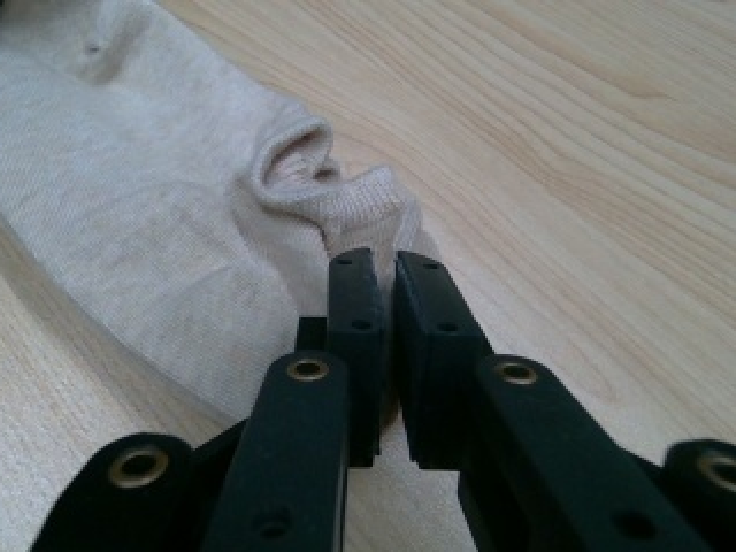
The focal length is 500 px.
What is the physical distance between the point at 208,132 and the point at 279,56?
6.6cm

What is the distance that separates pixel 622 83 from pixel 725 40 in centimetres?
7.3

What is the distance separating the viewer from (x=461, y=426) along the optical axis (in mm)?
76

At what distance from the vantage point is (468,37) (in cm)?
21.2

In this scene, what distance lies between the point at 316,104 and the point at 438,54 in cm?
6.0

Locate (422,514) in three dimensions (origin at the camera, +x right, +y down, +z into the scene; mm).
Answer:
(12, 54, 114)

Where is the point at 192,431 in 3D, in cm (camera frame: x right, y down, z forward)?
(-3.4, 3.0, 9.5)

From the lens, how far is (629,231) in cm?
16.8

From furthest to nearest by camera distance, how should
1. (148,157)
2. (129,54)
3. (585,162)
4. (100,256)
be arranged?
(585,162) → (129,54) → (148,157) → (100,256)

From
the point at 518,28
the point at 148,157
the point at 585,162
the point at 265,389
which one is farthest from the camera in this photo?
the point at 518,28

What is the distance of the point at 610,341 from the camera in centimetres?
14.5

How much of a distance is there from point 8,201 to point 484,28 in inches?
7.53

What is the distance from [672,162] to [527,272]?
8.4 cm

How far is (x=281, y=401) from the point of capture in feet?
0.21

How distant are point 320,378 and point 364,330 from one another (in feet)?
0.04

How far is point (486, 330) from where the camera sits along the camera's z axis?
0.462 feet

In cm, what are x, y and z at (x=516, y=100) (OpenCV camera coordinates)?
(5.7, -6.8, 19.5)

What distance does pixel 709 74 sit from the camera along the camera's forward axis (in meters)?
0.22

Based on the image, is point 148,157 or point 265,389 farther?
point 148,157

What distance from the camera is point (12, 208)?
0.374 feet

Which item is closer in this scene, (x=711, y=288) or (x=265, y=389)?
(x=265, y=389)

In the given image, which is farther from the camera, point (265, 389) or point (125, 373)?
point (125, 373)

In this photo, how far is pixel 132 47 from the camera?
0.514 ft
